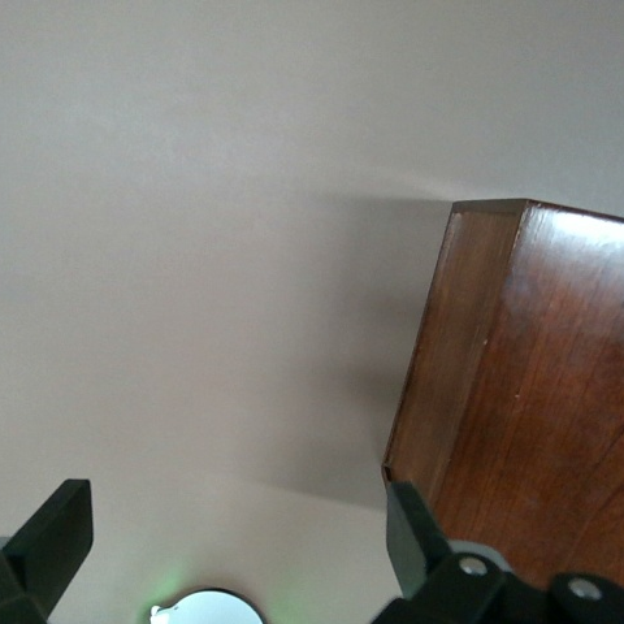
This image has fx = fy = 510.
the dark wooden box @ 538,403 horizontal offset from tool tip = Right by 22.6 centimetres.
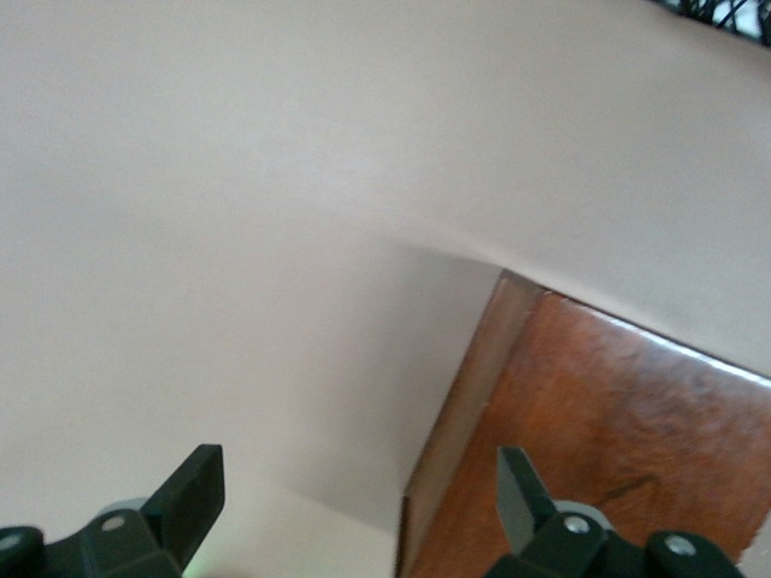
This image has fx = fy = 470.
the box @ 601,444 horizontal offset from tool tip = Right by 19.3 centimetres.
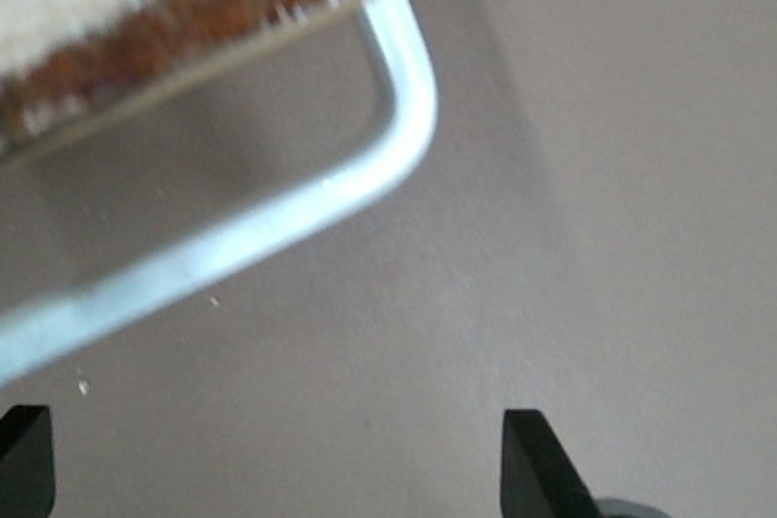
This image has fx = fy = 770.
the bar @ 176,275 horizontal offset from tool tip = Left by 1.5 centimetres.
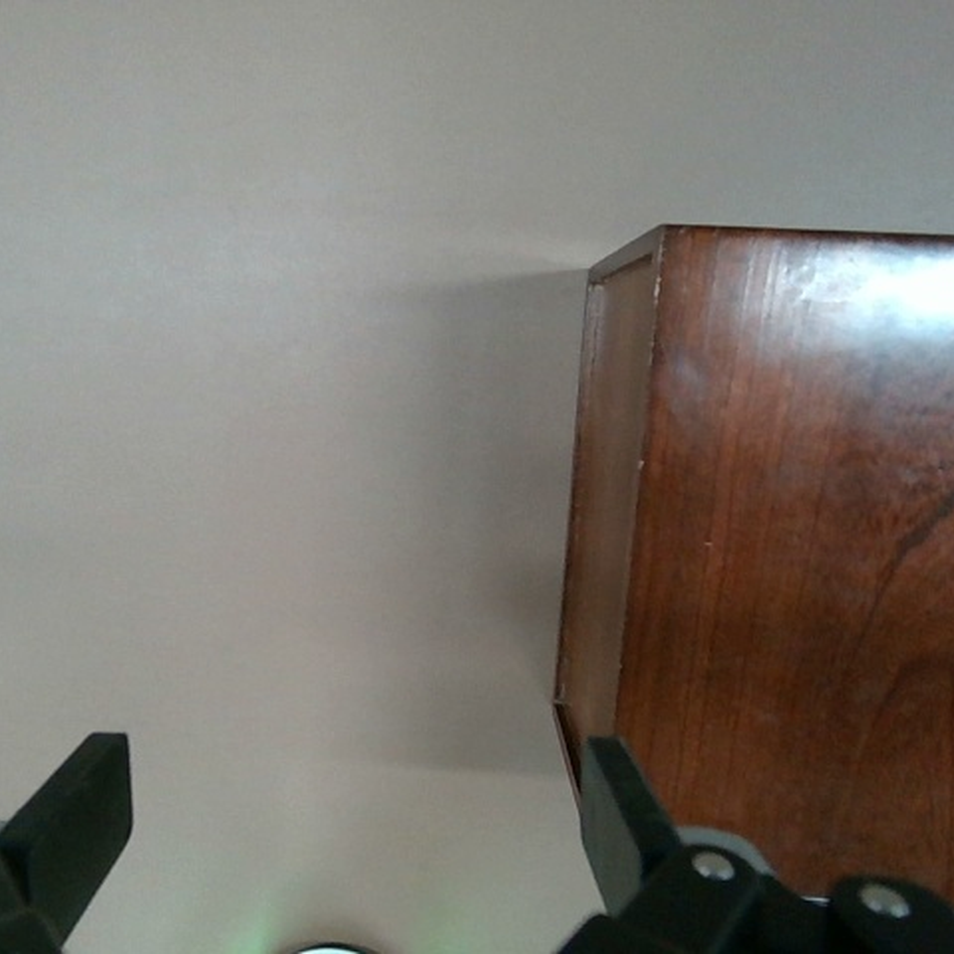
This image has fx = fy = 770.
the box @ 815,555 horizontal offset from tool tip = Right by 21.2 centimetres.
